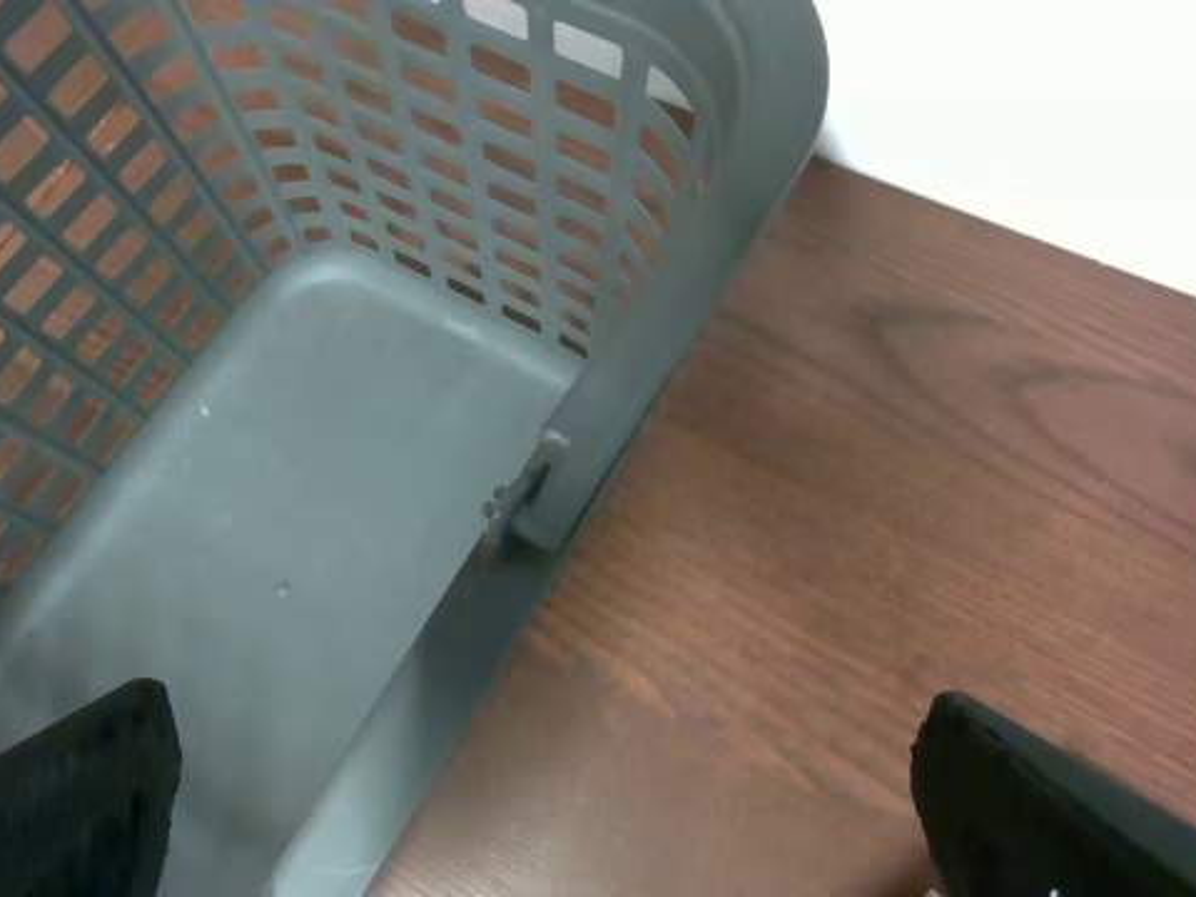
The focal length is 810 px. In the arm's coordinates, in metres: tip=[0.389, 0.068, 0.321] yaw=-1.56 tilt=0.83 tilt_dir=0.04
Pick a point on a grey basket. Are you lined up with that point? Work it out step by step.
Grey basket: pixel (327, 240)
Spot straight below the gripper: (572, 758)
Error right in the picture ≈ -0.138 m
Error up in the picture ≈ 0.271 m
Picture right, in the arm's axes = (cos(yaw), sin(yaw)) = (cos(-1.56), sin(-1.56)) = (0.011, -1.000)
Picture up, in the arm's axes = (-sin(yaw), cos(yaw)) = (1.000, 0.011)
Move = error right × picture right + error up × picture up = -0.138 × (0.011, -1.000) + 0.271 × (1.000, 0.011) = (0.269, 0.141) m
Target = tip + move = (0.389, 0.068) + (0.269, 0.141) = (0.658, 0.209) m
Length of the move = √(0.269² + 0.141²) = 0.304 m
Lined up (within 0.02 m)? 0.304 ≥ 0.02, so no
